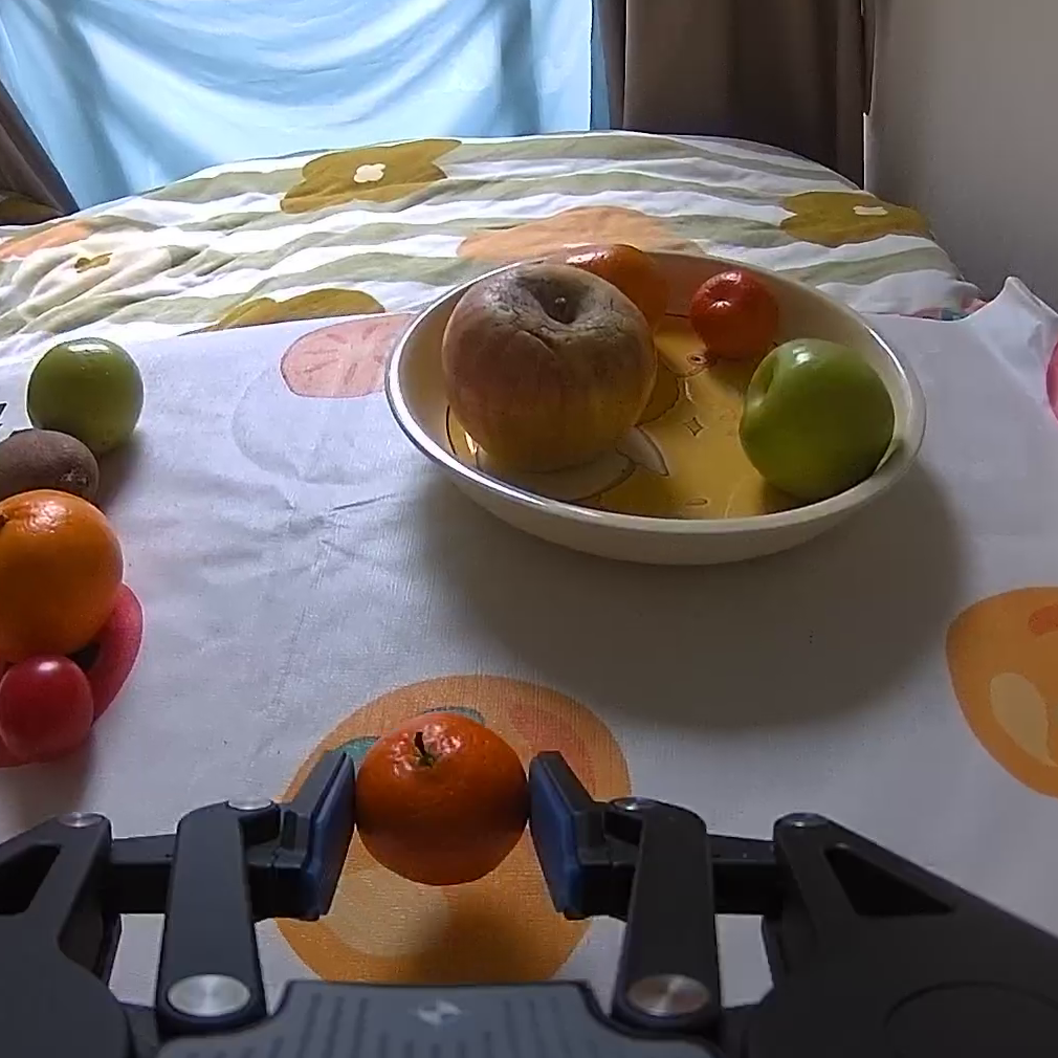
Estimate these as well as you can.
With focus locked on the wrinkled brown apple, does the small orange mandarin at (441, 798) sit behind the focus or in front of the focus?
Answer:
In front of the focus.
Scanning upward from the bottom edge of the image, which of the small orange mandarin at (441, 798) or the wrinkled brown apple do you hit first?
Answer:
The small orange mandarin.
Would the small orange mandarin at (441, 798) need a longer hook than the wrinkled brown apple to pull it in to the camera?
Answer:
No.
